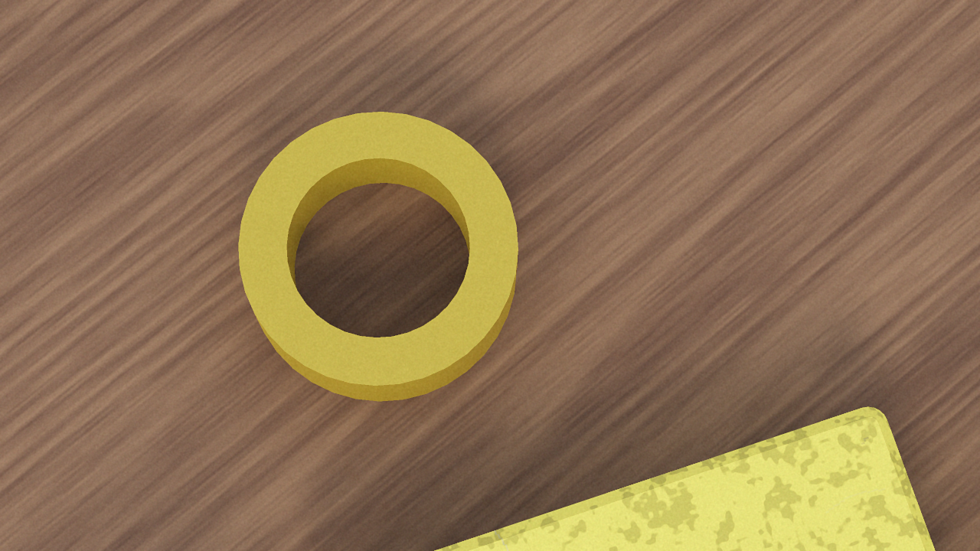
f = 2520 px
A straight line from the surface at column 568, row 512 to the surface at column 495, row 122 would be 80 mm long.
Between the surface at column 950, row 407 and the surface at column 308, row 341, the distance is 116 mm.
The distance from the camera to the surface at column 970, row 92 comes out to 466 mm.
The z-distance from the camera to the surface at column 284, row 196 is 442 mm.
